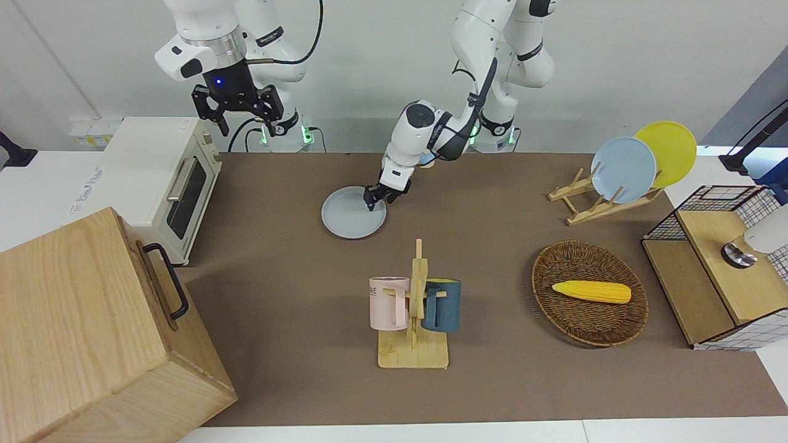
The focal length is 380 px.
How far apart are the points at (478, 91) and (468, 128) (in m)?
0.088
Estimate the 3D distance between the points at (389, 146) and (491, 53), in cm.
31.3
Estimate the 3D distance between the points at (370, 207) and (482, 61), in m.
0.486
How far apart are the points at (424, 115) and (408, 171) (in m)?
0.149
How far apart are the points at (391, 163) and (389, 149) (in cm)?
3.5
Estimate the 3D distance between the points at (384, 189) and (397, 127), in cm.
20.7
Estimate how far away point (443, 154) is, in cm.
95.4
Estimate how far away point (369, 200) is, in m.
1.044
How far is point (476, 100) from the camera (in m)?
0.894
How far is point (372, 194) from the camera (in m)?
1.021
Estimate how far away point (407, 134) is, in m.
0.861
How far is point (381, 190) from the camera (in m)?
1.037
